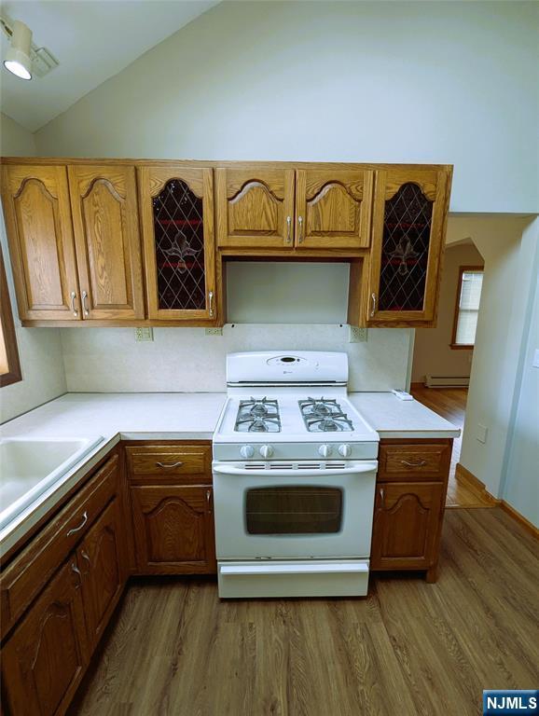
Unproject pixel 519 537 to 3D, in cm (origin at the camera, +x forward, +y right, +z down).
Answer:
(208, 166, 119)

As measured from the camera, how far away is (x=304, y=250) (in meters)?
1.65

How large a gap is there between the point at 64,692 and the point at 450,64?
135 inches

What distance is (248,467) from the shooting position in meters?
1.45

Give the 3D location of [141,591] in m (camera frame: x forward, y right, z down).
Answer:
(1.68, -0.69, 1.25)

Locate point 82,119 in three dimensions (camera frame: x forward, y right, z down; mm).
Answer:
(1798, -1072, -1367)

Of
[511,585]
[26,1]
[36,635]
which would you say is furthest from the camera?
[511,585]

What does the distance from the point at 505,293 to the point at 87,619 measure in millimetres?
3075

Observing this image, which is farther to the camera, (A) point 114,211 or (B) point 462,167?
(B) point 462,167

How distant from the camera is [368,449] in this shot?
146cm

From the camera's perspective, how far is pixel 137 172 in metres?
1.56

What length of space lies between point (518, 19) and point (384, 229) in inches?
59.0

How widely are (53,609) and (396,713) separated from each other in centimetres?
132

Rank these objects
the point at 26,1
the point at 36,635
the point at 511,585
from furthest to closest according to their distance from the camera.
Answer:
1. the point at 511,585
2. the point at 26,1
3. the point at 36,635

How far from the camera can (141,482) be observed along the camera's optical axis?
1.55 meters

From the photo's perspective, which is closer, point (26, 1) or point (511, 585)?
point (26, 1)

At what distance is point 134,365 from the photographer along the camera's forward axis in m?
2.05

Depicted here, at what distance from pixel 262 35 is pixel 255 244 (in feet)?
3.97

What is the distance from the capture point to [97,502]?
1.30m

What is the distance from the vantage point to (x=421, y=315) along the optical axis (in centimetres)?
175

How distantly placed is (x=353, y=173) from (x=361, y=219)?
0.22 metres

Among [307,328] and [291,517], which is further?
[307,328]

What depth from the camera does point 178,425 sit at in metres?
1.56
